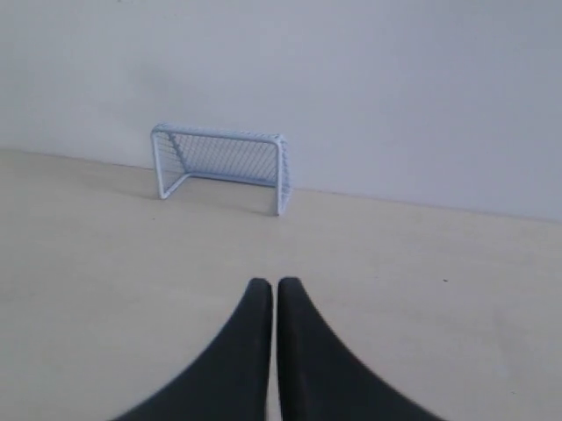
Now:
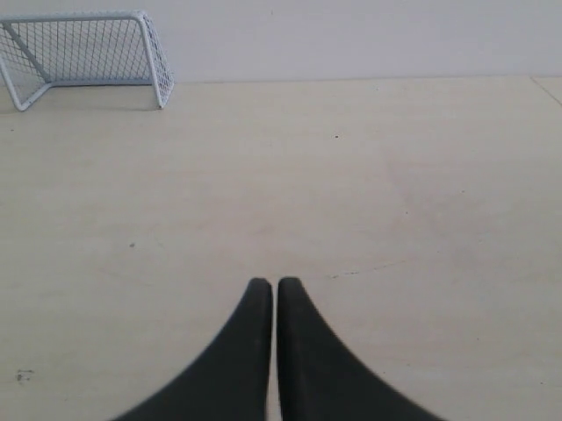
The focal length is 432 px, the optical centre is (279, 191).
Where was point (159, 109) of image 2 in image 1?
[276, 215]
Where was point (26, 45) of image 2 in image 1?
[178, 144]
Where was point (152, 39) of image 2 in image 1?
[283, 159]
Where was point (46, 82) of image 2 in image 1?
[185, 172]
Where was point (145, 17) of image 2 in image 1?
[282, 141]
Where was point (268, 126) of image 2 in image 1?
[376, 254]
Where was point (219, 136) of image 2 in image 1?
[329, 257]
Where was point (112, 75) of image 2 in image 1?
[241, 174]
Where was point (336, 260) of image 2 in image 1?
out of view
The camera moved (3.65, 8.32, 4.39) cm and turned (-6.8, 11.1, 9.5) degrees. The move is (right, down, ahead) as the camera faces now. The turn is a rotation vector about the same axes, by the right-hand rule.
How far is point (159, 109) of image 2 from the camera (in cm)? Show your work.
Match in image 1: (276, 215)
Lens distortion: small
Without the rotation = (276, 215) rotated by (6.8, -11.1, -9.5) degrees = (191, 171)
Parallax in y = 171 - 109 = 62 px
Pixels from centre = 171 - 191 = -20 px
Depth = (focal length * move down - pixels from centre * move ahead) / parallax = (432 * 8.32 - (-20) * 4.39) / 62 = (3594.24 - (-87.8)) / 62 = 3682.04 / 62 = 59.4 cm
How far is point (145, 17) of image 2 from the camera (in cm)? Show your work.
Match in image 1: (282, 141)
Lens distortion: small
Without the rotation = (282, 141) rotated by (6.8, -11.1, -9.5) degrees = (184, 94)
Parallax in y = 94 - 17 = 77 px
Pixels from centre = 94 - 191 = -97 px
Depth = (focal length * move down - pixels from centre * move ahead) / parallax = (432 * 8.32 - (-97) * 4.39) / 77 = (3594.24 - (-425.83)) / 77 = 4020.07 / 77 = 52.2 cm
